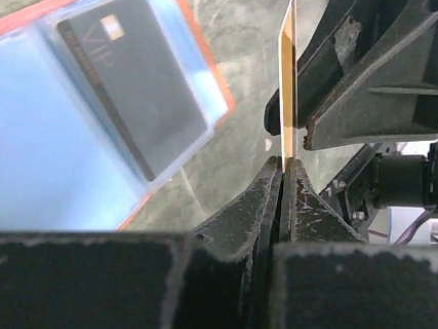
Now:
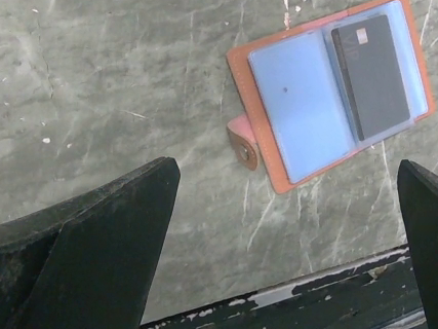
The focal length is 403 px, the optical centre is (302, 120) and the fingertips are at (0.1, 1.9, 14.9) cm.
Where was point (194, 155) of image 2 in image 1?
out of view
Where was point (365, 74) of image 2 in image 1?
[133, 83]
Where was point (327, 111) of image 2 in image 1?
[88, 156]
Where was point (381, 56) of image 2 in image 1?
[148, 52]
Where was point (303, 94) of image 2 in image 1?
[34, 141]
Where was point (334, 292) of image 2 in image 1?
out of view
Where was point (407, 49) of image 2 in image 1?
[183, 35]
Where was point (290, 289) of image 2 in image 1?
out of view
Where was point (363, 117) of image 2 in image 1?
[145, 147]
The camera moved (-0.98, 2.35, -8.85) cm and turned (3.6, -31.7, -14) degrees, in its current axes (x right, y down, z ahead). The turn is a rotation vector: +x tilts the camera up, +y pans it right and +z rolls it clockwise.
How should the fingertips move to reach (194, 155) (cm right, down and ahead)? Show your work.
Same point in image 1: out of view, so can't triangulate
Depth ≈ 25.3 cm
Right of the camera = (x − centre x) × depth / focal length = (194 − 302) × 25.3 / 403 = -6.8 cm
Down from the camera = (y − centre y) × depth / focal length = (155 − 120) × 25.3 / 403 = 2.2 cm
Offset = (right, down, depth) − fingertips = (-6.8, 2.2, 25.3) − (0.1, 1.9, 14.9) = (-6.9, 0.3, 10.4) cm
If I closed now, would that point be between the fingertips? no
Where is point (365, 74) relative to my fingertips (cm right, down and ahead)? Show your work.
Same point in image 1: (133, 83)
Lens distortion: small
Without the rotation = (133, 83) rotated by (-3.6, 31.7, 14) degrees = (374, 100)
Disparity in y = 100 − 74 = 26 px
Pixels from centre = 100 − 120 = -20 px
Depth = (focal length × move down − pixels from centre × move ahead) / disparity = (403 × 2.35 − (-20) × (-8.85)) / 26 = (947.05 − 177) / 26 = 770.05 / 26 = 29.6 cm
Right of the camera = (x − centre x) × depth / focal length = (365 − 302) × 29.6 / 403 = 4.6 cm
Down from the camera = (y − centre y) × depth / focal length = (74 − 120) × 29.6 / 403 = -3.4 cm
Offset = (right, down, depth) − fingertips = (4.6, -3.4, 29.6) − (0.1, 1.9, 14.9) = (4.5, -5.3, 14.7) cm
If I closed now, would that point be between the fingertips? no
